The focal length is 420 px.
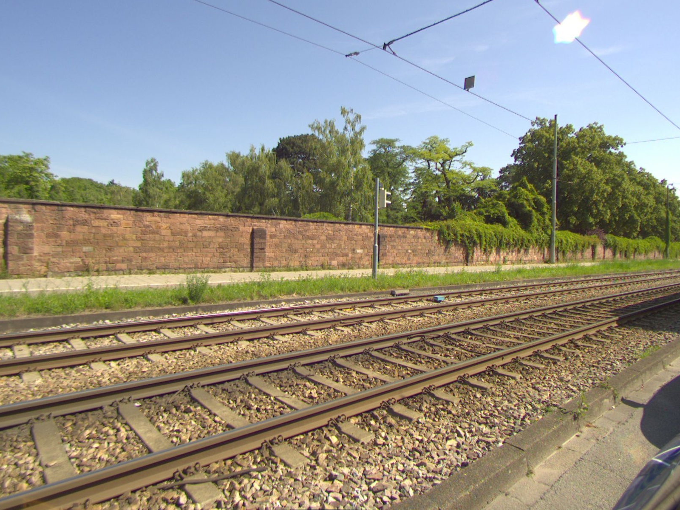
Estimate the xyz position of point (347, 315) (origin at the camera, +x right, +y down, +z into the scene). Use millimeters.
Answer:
(153, 1228, 8902)

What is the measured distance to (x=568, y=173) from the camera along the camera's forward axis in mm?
47887

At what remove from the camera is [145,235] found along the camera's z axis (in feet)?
43.3

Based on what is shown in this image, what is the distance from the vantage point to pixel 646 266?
30750 mm

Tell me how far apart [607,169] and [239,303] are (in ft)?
193

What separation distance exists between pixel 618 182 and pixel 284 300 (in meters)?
50.6

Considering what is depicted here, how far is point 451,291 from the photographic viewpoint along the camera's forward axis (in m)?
12.8

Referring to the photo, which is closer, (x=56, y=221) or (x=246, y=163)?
(x=56, y=221)

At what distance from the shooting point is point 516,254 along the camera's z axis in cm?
3051

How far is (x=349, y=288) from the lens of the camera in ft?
37.6

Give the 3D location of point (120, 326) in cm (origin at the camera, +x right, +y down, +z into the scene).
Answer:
(-350, 109, 661)

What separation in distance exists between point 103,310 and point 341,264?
40.2ft

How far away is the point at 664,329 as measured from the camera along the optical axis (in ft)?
26.9

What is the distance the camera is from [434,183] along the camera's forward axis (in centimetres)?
4883

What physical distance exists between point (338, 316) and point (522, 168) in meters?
56.2

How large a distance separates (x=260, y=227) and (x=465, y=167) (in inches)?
1385

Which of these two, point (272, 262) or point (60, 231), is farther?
point (272, 262)

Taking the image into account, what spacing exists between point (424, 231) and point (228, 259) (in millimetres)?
11502

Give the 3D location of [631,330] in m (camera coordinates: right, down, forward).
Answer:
(5.44, 1.35, 8.08)

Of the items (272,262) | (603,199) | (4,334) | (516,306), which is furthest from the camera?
(603,199)

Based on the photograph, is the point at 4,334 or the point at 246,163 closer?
the point at 4,334

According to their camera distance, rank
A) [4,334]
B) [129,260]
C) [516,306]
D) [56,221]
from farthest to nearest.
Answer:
[129,260] > [56,221] > [516,306] > [4,334]

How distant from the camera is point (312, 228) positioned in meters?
17.7
